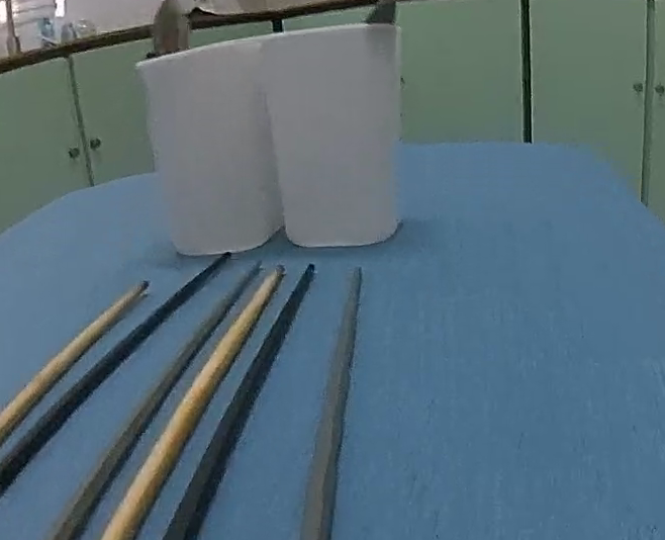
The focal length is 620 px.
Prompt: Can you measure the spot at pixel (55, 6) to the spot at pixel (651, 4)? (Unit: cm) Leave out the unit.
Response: 196.6

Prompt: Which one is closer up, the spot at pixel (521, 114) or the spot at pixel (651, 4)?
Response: spot at pixel (651, 4)

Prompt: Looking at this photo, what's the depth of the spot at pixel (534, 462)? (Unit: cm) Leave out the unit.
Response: 16.2

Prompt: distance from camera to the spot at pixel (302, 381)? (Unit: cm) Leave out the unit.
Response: 22.2

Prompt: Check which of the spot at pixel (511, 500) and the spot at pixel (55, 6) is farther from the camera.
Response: spot at pixel (55, 6)

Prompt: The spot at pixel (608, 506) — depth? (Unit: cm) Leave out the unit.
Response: 14.0

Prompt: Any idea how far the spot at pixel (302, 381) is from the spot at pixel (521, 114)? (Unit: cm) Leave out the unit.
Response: 175.5

